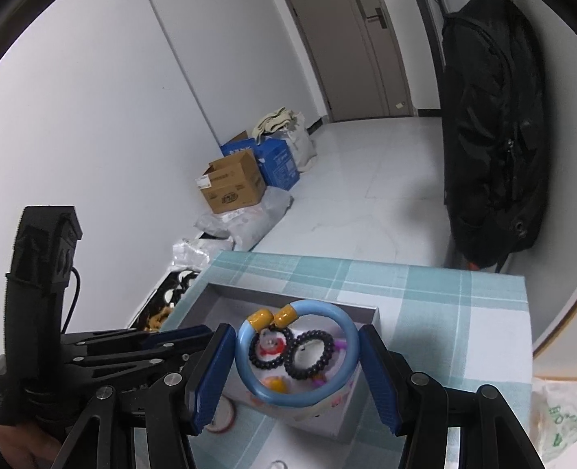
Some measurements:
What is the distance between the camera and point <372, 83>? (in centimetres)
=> 190.6 centimetres
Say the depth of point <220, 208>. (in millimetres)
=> 1204 millimetres
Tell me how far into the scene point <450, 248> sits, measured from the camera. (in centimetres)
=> 73.7 centimetres
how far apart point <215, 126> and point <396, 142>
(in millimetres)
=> 1175 millimetres
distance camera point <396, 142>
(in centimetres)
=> 154.7 centimetres
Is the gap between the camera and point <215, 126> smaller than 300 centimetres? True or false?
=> True
